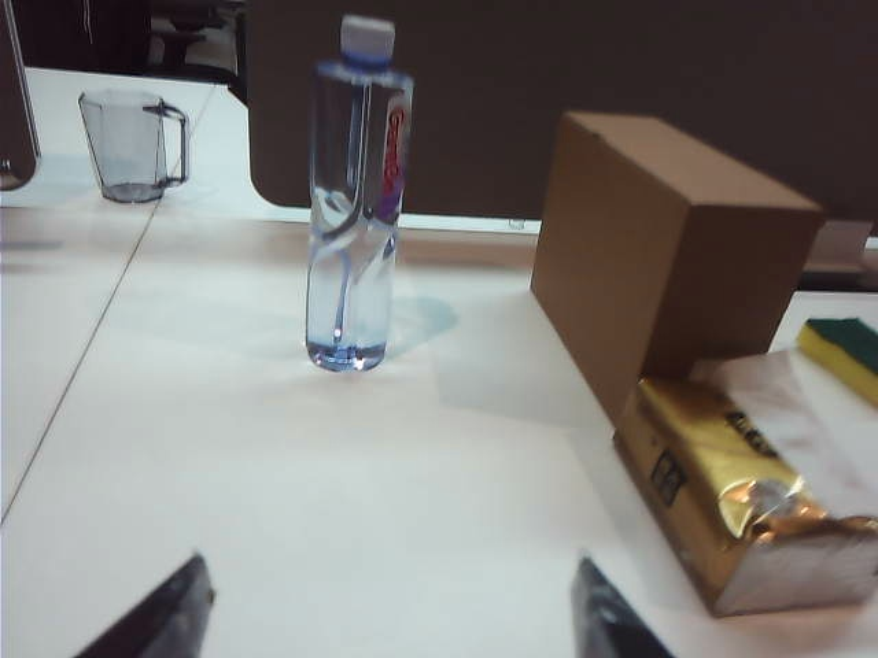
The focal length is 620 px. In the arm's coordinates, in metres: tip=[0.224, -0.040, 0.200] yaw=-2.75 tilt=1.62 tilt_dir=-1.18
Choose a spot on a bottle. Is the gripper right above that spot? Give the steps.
Bottle: pixel (357, 192)
Spot straight below the gripper: below the picture
Error right in the picture: about -0.052 m
Error up in the picture: about 0.335 m
Picture right, in the arm's axes = (cos(yaw), sin(yaw)) = (cos(-2.75), sin(-2.75)) = (-0.924, -0.382)
Picture up, in the arm's axes = (-sin(yaw), cos(yaw)) = (0.382, -0.924)
Move = error right * picture right + error up * picture up = -0.052 * (-0.924, -0.382) + 0.335 * (0.382, -0.924) = (0.176, -0.290) m
Target = tip + move = (0.224, -0.040) + (0.176, -0.290) = (0.400, -0.330) m
Distance to move = sqrt(0.176^2 + (-0.290)^2) = 0.339 m
Lined up (within 0.02 m)? 0.339 >= 0.02, so no
